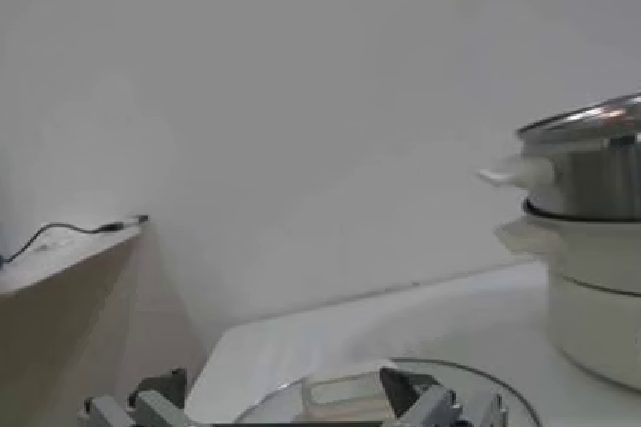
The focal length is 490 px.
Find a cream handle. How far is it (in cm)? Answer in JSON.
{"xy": [523, 171], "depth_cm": 40.2}
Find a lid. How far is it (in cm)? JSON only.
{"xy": [338, 395], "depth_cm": 43.2}
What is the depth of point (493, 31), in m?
0.687
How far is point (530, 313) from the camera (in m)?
0.577
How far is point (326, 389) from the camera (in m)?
0.435
